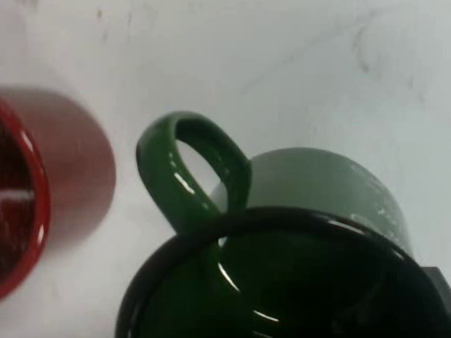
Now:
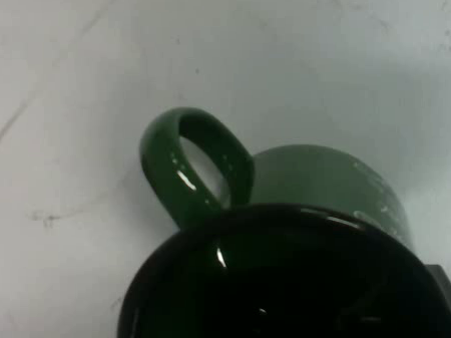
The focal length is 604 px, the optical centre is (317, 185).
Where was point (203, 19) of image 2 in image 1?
[328, 97]
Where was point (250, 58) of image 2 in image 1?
[354, 128]
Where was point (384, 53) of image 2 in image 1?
[449, 142]
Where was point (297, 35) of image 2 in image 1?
[390, 119]
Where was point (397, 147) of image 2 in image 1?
[447, 210]
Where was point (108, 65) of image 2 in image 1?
[255, 116]
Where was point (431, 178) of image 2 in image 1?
out of view
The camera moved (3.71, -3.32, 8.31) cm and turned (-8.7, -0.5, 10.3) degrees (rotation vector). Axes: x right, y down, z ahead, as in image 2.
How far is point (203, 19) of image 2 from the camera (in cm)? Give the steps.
Match in image 1: (328, 97)
Lens distortion: small
Corrected for the turn = (328, 97) rotated by (8.7, 0.5, -10.3) degrees = (309, 0)
Parallax in x = 309 - 203 = 106 px
Pixels from centre = 309 - 317 = -8 px
Depth = (focal length · move right - pixels from centre · move ahead) / parallax = (604 · 3.71 - (-8) · 8.31) / 106 = (2240.84 - (-66.48)) / 106 = 2307.32 / 106 = 21.8 cm
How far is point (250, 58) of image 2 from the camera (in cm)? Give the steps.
Match in image 1: (354, 128)
Lens distortion: small
Corrected for the turn = (354, 128) rotated by (8.7, 0.5, -10.3) degrees = (341, 27)
Parallax in x = 341 - 250 = 91 px
Pixels from centre = 341 - 317 = 24 px
Depth = (focal length · move right - pixels from centre · move ahead) / parallax = (604 · 3.71 - 24 · 8.31) / 91 = (2240.84 - 199.44) / 91 = 2041.4 / 91 = 22.4 cm
